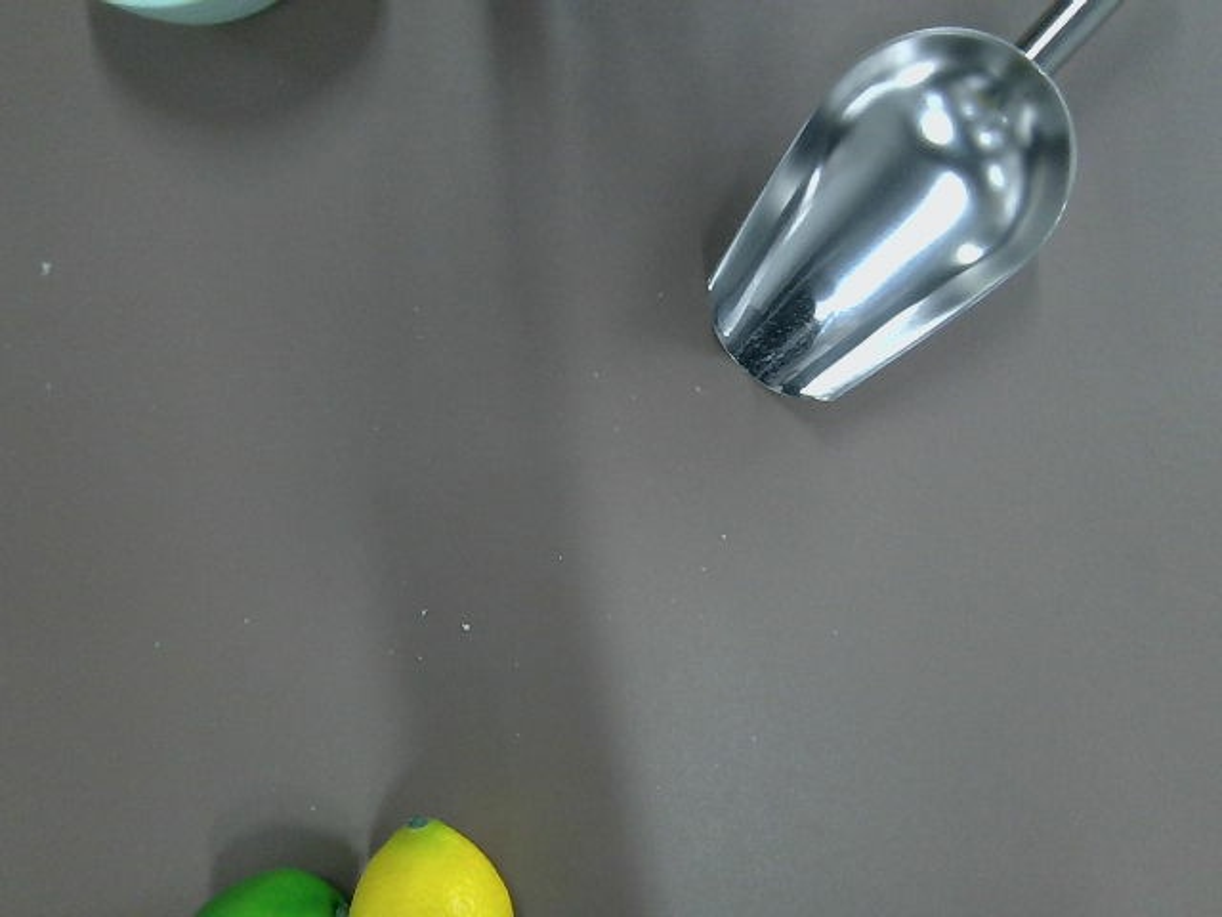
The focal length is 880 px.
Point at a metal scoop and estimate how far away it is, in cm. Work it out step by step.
Position in the image: (927, 176)
Opposite edges: (824, 104), (1028, 257)
Apparent size = sqrt((1028 - 824)**2 + (257 - 104)**2) = 255 px
Real size ~ 9.8 cm
Distance from the camera = focal length * real size / apparent size = 880 * 9.8 / 255 = 33.8 cm
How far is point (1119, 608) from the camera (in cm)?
36.5
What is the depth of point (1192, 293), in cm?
36.0
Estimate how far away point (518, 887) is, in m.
0.387
